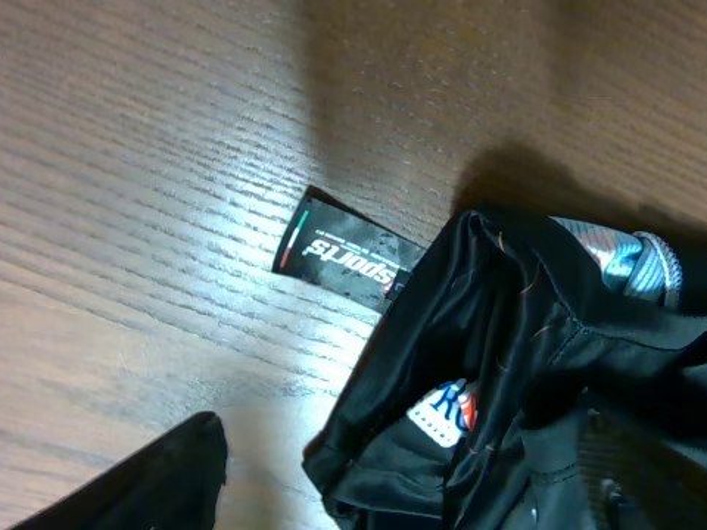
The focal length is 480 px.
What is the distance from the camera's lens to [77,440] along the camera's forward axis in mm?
209

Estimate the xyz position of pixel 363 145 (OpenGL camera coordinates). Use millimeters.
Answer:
(3, 37, -150)

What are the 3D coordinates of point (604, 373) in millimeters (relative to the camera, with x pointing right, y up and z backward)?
(86, -37, -156)

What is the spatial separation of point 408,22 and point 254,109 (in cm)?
5.2

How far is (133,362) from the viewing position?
19.0 cm

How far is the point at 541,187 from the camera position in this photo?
0.153 metres

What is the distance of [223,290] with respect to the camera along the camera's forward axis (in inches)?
6.88

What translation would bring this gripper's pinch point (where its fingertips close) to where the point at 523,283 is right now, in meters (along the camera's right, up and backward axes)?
(0.042, 0.028, -0.043)

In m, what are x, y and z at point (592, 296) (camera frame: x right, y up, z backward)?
(0.074, -0.010, -0.140)

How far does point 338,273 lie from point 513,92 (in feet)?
0.271

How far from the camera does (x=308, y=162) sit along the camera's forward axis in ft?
0.503

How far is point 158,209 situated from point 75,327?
0.194 feet

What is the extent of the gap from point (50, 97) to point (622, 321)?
0.605 feet

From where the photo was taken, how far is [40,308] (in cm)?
18.1

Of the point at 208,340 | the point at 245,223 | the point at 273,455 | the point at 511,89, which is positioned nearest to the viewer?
the point at 511,89

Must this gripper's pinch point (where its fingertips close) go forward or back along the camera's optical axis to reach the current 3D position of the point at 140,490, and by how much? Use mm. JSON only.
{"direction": "back", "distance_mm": 32}

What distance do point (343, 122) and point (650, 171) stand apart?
102mm

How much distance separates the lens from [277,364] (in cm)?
18.8

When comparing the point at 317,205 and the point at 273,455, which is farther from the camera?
the point at 273,455

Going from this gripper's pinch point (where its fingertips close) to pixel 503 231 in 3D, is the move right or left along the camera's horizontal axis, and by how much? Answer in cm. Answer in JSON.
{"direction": "right", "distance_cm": 3.5}

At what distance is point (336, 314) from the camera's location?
17.8 cm

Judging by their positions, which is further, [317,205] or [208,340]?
[208,340]

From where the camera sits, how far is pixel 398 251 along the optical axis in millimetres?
166

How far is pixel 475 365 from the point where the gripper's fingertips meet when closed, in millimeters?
73

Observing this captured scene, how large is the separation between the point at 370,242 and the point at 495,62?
0.226ft

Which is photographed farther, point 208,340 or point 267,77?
point 208,340

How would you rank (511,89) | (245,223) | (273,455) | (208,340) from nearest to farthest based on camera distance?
1. (511,89)
2. (245,223)
3. (208,340)
4. (273,455)
